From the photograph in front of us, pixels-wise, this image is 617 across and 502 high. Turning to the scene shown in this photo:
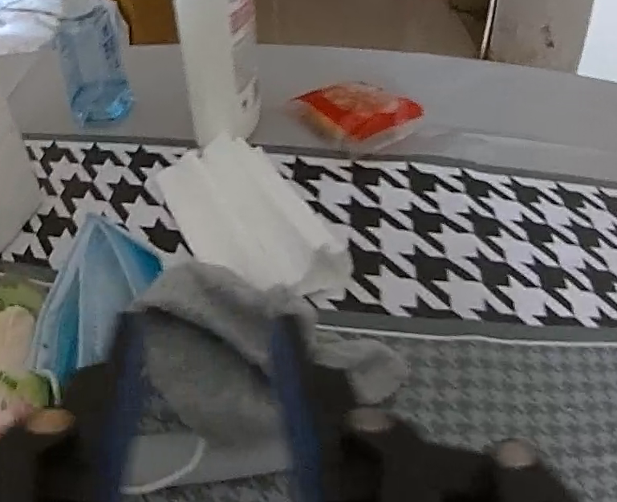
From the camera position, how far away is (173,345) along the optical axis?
0.15 m

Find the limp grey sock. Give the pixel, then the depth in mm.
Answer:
[206, 352], 158 mm

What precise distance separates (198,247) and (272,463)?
0.402ft

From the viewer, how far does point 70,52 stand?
0.949 ft

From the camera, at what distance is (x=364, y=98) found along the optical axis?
1.040 feet

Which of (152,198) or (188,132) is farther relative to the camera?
(188,132)

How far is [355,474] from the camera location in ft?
0.25

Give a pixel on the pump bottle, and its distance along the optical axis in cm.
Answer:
(214,16), 24.4 cm

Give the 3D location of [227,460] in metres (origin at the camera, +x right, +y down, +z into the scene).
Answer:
(-0.028, 0.081, 0.175)

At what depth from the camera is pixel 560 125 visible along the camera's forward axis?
0.35 meters

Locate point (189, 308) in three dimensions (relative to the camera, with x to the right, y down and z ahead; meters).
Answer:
(-0.037, 0.018, 0.150)

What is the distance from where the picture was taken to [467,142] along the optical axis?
0.33 meters

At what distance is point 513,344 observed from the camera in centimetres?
22.2

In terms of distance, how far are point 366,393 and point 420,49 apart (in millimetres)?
2185

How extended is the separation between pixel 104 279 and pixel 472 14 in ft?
9.04

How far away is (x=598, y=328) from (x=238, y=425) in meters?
0.19

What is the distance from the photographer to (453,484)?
72 millimetres

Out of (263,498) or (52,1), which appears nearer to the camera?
(263,498)

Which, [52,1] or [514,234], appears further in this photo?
[52,1]
